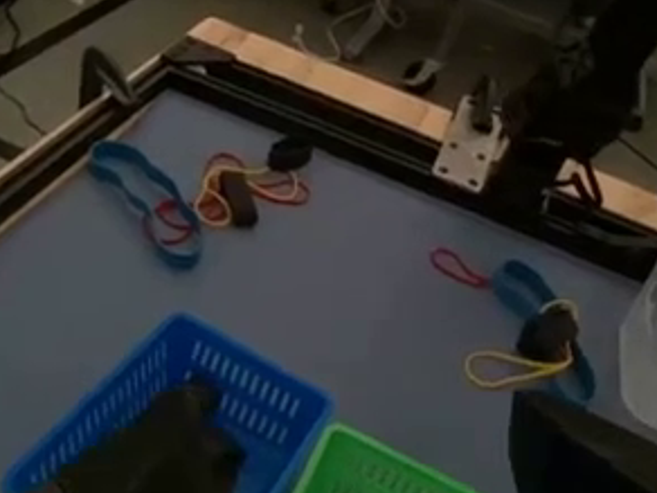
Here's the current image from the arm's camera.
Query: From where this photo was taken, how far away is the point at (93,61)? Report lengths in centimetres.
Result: Estimated at 68.8 cm.
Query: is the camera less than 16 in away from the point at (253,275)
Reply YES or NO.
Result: NO
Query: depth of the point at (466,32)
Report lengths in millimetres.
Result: It's about 3169 mm away.
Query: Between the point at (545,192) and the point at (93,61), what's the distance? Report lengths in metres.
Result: roughly 0.446 m
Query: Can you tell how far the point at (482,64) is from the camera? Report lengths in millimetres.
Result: About 2969 mm.
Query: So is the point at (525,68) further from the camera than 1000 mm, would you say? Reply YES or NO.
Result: YES
